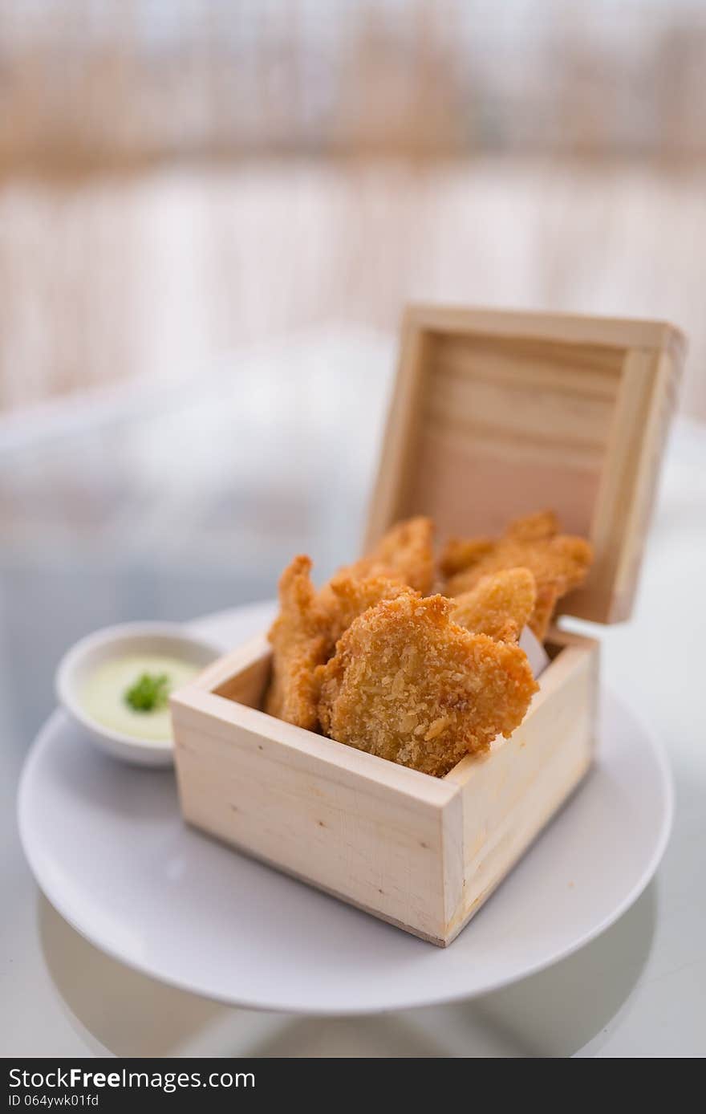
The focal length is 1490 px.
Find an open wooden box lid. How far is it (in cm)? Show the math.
Pixel: (531, 433)
Endpoints: (395, 391), (659, 469)
Apparent size = sqrt((659 - 395)^2 + (469 - 391)^2) = 275 px
Actual size: about 11.8 cm
Depth = focal length * actual size / apparent size = 1490 * 11.8 / 275 = 63.9 cm
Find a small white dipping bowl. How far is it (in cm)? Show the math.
Pixel: (125, 648)
Endpoints: (91, 738), (165, 623)
Apparent size = sqrt((165 - 91)^2 + (738 - 623)^2) = 137 px
Actual size: about 6.0 cm
Depth = focal length * actual size / apparent size = 1490 * 6.0 / 137 = 65.3 cm
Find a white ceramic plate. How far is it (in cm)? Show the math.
Pixel: (295, 924)
Endpoints: (37, 876), (643, 884)
Apparent size = sqrt((643 - 37)^2 + (884 - 876)^2) = 606 px
Actual size: about 21.7 cm
Depth = focal length * actual size / apparent size = 1490 * 21.7 / 606 = 53.4 cm
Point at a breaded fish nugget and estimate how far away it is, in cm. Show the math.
Pixel: (421, 685)
Endpoints: (316, 676), (530, 694)
Apparent size = sqrt((530 - 316)^2 + (694 - 676)^2) = 215 px
Actual size: about 7.4 cm
Depth = focal length * actual size / apparent size = 1490 * 7.4 / 215 = 51.3 cm
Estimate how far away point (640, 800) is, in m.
0.578
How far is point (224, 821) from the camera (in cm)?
56.0
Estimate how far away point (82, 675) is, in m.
0.639
